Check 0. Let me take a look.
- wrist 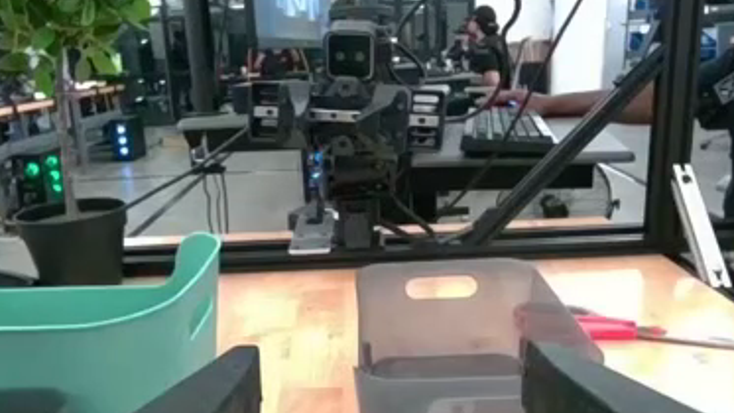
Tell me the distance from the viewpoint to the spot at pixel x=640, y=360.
~20.3 in.

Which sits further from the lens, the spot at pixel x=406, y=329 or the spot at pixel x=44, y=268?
The spot at pixel x=44, y=268.

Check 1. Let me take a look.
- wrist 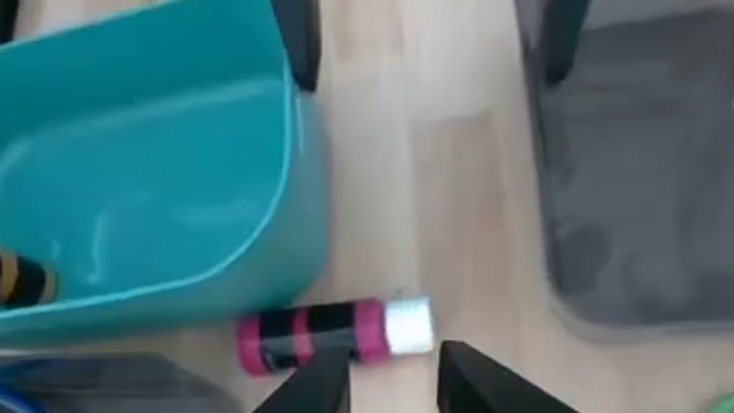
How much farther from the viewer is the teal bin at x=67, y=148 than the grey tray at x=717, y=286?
~4.6 in.

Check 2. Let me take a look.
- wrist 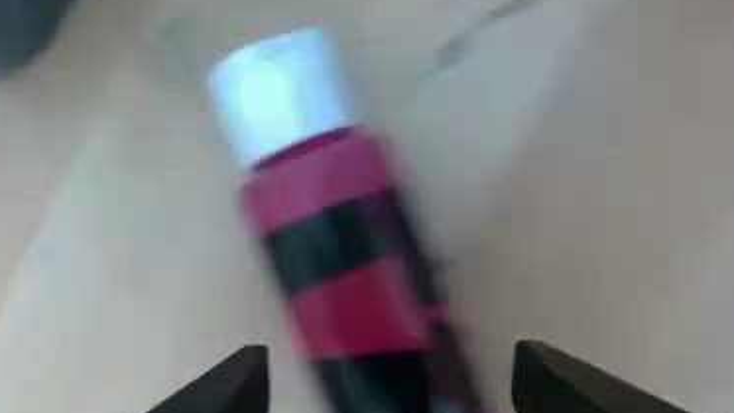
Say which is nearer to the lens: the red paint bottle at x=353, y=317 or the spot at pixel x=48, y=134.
The red paint bottle at x=353, y=317.

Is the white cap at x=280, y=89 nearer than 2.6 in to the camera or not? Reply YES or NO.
NO.

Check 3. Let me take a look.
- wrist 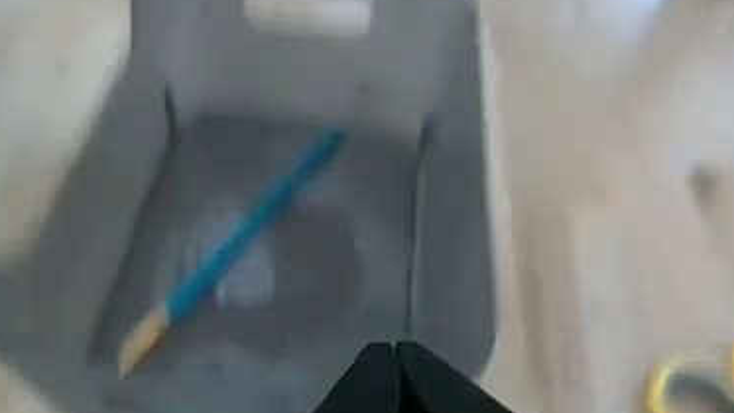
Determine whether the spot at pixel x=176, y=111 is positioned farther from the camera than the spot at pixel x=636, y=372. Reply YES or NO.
YES.

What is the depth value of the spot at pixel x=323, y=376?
~9.2 in.

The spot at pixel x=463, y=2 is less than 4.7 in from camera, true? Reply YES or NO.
NO.

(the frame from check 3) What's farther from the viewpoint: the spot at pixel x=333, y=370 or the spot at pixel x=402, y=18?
The spot at pixel x=402, y=18.

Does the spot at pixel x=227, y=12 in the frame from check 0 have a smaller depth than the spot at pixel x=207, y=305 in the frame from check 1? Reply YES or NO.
NO.

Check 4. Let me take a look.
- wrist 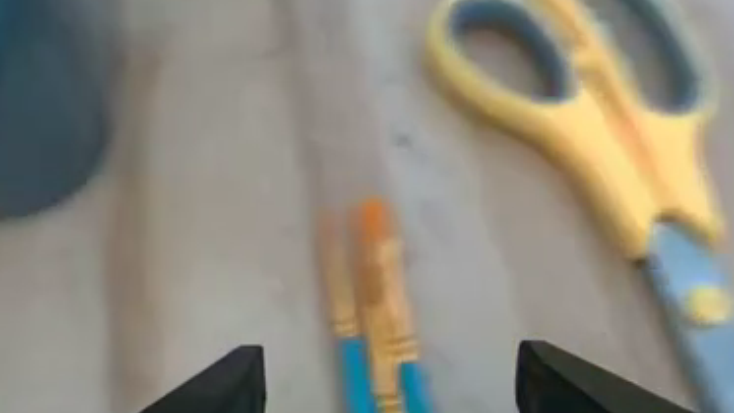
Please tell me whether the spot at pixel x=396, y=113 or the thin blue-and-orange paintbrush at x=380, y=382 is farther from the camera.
The spot at pixel x=396, y=113.

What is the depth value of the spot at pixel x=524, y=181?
~6.7 in.

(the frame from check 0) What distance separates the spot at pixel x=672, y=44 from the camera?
~28.1 in.

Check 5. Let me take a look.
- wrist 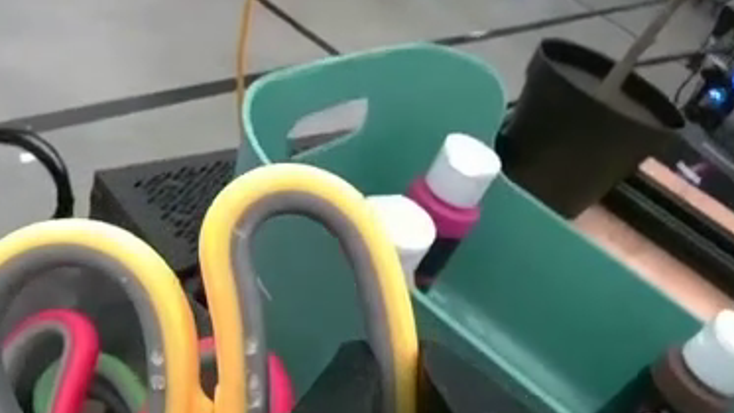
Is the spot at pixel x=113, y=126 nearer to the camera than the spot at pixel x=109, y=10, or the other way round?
The spot at pixel x=113, y=126.

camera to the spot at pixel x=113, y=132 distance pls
~68.1 in.

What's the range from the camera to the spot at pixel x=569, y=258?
~12.8 in.

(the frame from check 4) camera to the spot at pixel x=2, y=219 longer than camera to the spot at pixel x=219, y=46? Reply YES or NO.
NO.

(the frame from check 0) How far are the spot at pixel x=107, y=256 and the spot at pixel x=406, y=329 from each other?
~14.2 in.

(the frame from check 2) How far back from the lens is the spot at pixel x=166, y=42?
~6.2 in.

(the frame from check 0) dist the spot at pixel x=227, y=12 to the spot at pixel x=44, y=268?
~25.7 in.

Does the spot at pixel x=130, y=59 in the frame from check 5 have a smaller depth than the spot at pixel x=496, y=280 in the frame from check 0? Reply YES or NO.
NO.

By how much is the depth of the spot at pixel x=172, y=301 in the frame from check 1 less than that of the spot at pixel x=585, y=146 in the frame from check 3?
3.0 in.

